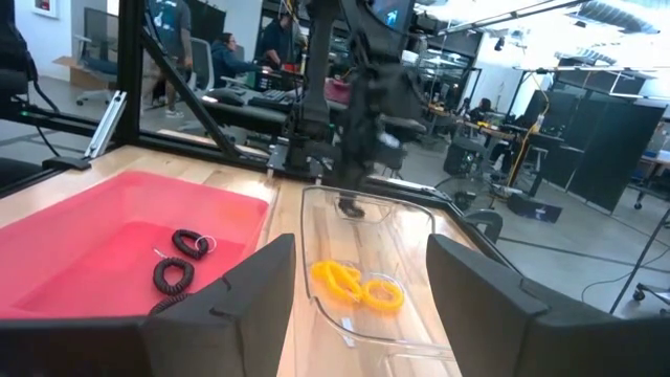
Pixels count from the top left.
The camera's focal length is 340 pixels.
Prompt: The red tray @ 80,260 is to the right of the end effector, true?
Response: no

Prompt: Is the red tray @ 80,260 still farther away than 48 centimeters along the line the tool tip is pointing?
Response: no

